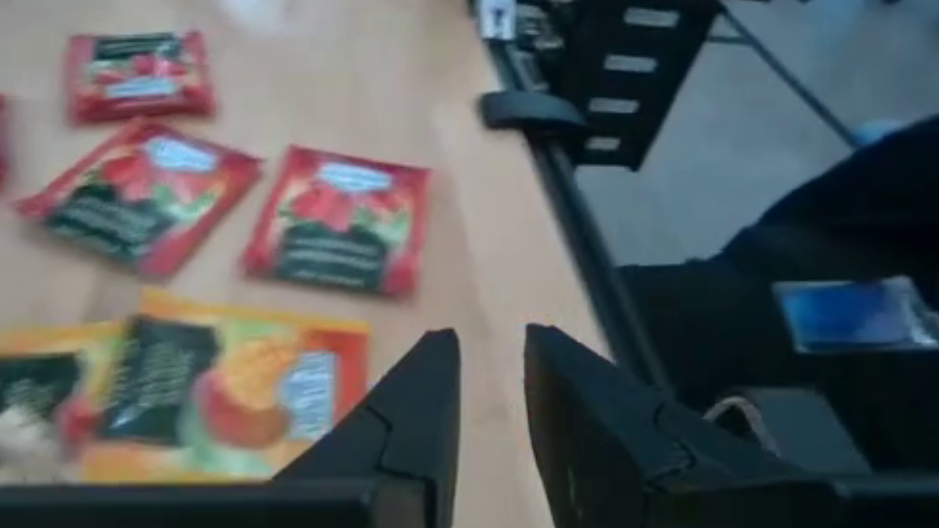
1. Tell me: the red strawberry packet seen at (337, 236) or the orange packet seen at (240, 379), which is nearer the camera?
Pretty sure it's the orange packet.
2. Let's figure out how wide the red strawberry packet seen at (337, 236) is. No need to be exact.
Around 6 cm across.
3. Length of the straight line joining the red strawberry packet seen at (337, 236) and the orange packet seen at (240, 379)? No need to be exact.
Just about 7 cm.
